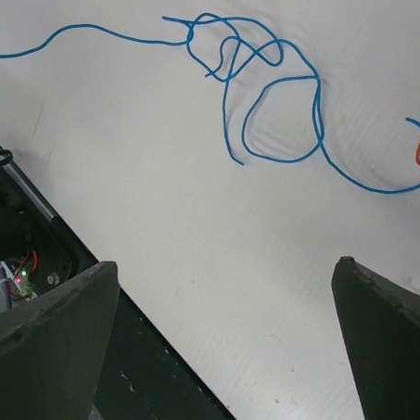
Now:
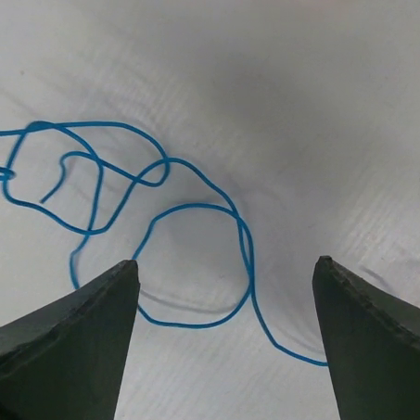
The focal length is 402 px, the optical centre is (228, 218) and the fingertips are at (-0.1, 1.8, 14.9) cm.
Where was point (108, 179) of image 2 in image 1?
[241, 49]
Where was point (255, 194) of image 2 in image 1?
[329, 64]
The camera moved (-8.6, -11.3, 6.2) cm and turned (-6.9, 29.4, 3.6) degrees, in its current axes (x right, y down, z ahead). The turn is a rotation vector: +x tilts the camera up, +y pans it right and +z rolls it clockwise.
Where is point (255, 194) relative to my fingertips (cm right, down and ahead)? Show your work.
Same point in image 1: (329, 64)
Lens distortion: small
Without the rotation = (329, 64) rotated by (6.9, -29.4, -3.6) degrees = (105, 3)
Disparity in y = 3 - 194 = -191 px
Pixels from centre = 3 - 218 = -215 px
Depth = (focal length * move down - pixels from centre * move ahead) / disparity = (402 * (-11.3) - (-215) * 6.2) / (-191) = (-4542.6 - (-1333)) / (-191) = -3209.6 / (-191) = 16.8 cm
Right of the camera = (x - centre x) * depth / focal length = (255 - 228) * 16.8 / 402 = 1.1 cm
Down from the camera = (y - centre y) * depth / focal length = (194 - 218) * 16.8 / 402 = -1.0 cm
From the fingertips = (right, down, depth) - fingertips = (1.1, -1.0, 16.8) - (-0.1, 1.8, 14.9) = (1.2, -2.8, 1.9) cm
Would closing now pinch that exact spot? no
